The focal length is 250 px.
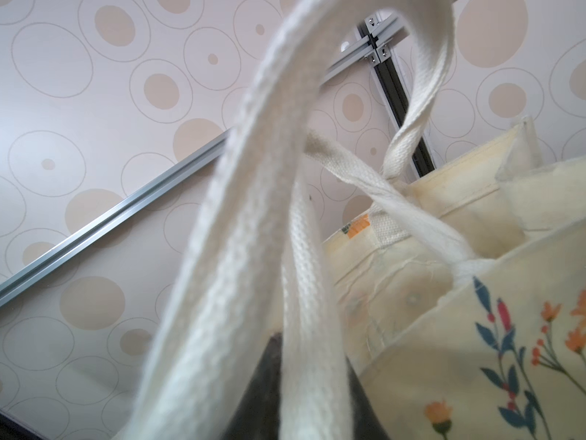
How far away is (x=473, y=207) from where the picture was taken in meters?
0.15

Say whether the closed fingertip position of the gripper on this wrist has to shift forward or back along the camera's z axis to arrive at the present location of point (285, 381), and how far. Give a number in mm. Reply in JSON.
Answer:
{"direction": "back", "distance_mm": 35}

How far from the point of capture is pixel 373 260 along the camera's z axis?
0.20 meters

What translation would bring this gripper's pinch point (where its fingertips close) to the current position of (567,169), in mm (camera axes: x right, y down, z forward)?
(117, -71, 6)

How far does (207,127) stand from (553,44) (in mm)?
561

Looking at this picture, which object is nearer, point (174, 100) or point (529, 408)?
point (529, 408)

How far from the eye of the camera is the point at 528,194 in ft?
0.38

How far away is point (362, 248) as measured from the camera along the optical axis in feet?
0.64

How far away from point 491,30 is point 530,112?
13.8 cm

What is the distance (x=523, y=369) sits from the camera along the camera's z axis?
91mm

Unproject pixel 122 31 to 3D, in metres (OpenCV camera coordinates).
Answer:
(-0.294, -0.305, 0.437)

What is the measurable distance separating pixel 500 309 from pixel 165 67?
0.57m

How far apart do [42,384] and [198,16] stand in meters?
0.72

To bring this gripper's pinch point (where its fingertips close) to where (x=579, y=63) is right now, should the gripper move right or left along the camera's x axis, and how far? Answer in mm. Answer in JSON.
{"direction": "right", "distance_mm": 377}

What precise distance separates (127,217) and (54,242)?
12.9cm

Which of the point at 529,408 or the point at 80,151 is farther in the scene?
the point at 80,151

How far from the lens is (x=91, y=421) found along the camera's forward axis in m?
0.54

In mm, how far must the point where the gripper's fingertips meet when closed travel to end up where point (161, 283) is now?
519

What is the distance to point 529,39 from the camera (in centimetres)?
33.0

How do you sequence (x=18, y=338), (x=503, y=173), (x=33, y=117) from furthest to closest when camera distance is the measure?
(x=18, y=338) > (x=33, y=117) > (x=503, y=173)

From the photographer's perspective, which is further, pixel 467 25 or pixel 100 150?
pixel 100 150

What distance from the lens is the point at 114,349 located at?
20.61 inches

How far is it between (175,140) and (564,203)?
0.54 meters

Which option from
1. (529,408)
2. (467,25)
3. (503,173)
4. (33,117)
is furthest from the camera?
(33,117)

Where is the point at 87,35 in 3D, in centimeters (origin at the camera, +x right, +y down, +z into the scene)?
(-34.1, -28.8, 42.6)

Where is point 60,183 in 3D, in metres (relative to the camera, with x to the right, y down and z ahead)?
(-0.405, -0.060, 0.451)

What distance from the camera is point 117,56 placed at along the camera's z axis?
0.44 meters
